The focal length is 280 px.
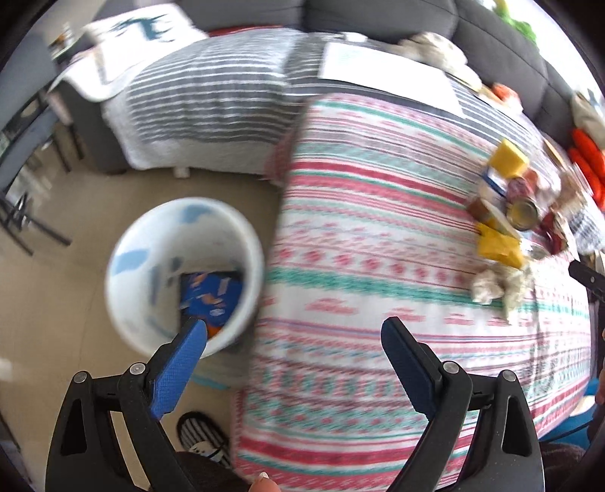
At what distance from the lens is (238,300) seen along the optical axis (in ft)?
1.10

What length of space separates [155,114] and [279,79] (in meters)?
0.33

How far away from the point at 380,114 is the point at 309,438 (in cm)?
45.6

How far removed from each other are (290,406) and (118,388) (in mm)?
151

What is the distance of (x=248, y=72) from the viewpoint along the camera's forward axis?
36.2 centimetres

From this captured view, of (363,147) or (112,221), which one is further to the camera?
(112,221)

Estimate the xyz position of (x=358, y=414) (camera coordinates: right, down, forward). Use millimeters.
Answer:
(53, 133, 160)

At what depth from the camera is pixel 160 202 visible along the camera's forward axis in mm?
642

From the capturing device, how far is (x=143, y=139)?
0.50m

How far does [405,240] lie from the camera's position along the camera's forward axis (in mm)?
236

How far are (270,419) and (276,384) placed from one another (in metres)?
0.03

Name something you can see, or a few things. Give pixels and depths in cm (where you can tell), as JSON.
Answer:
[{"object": "patterned blanket", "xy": [378, 235], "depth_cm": 23.7}, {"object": "grey sofa", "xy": [378, 14]}, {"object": "white bin", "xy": [180, 269], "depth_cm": 36.6}, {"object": "blue wrapper", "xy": [212, 295], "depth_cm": 33.0}, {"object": "striped slipper", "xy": [204, 435], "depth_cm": 35.5}]

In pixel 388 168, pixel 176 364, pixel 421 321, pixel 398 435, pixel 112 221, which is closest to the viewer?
pixel 176 364

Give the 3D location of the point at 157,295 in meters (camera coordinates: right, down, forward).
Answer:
(-0.219, 0.061, 0.321)

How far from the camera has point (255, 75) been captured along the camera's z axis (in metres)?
0.36

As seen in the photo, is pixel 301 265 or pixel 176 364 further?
pixel 301 265

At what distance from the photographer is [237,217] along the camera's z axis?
10.10 inches

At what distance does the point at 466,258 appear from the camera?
0.23m
